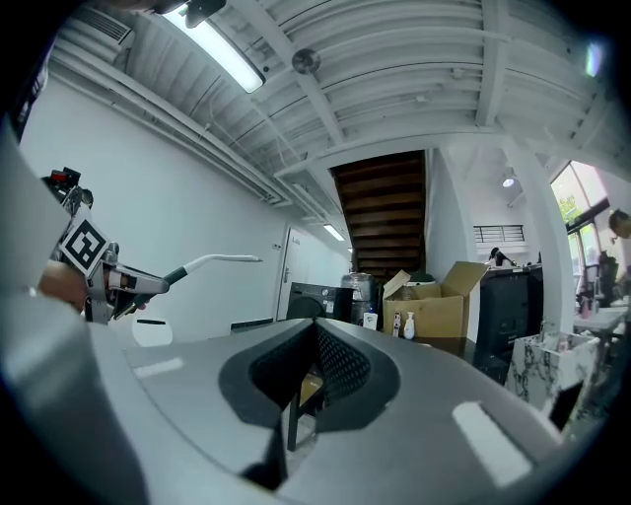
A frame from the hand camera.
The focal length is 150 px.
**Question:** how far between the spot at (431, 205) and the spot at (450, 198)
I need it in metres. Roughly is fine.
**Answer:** 0.83 m

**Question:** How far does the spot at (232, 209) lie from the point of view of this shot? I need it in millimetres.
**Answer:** 2043 mm

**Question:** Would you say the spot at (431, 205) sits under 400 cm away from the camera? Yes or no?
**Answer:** Yes

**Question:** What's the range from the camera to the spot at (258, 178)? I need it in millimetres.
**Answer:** 1936 mm

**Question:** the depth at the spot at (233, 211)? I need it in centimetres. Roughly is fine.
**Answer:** 206 cm

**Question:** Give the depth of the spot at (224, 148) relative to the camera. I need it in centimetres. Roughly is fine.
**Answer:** 138 cm

